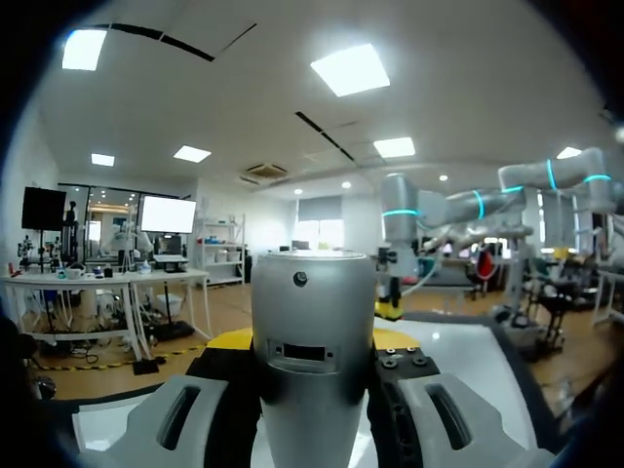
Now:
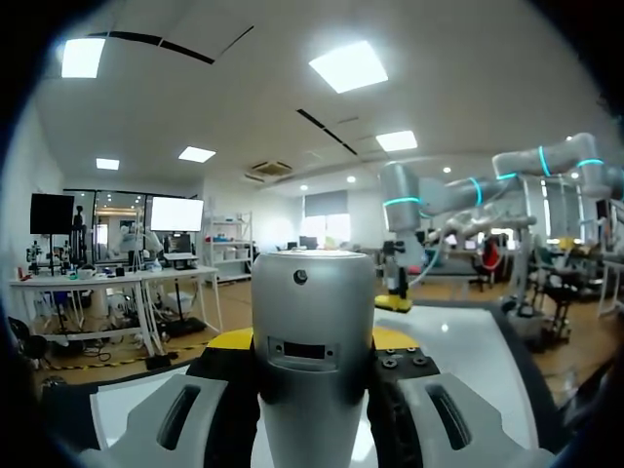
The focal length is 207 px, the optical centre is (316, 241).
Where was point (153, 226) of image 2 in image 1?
[144, 227]
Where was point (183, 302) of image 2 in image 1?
[172, 305]
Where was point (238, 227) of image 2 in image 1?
[230, 230]
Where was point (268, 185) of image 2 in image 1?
[262, 188]
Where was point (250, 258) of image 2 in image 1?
[241, 261]
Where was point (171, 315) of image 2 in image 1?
[159, 317]
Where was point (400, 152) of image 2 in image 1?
[397, 159]
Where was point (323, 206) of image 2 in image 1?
[317, 210]
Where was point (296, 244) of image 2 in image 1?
[289, 248]
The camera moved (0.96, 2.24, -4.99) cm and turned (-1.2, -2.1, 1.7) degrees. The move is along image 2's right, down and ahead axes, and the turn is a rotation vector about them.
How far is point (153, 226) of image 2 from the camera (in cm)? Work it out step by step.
Same point in image 1: (144, 227)
Lens distortion: too large to triangulate
Depth by eye ≈ 161.1 cm
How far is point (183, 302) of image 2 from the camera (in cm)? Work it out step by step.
Same point in image 1: (172, 305)
Lens distortion: too large to triangulate
Depth by eye ≈ 221.2 cm
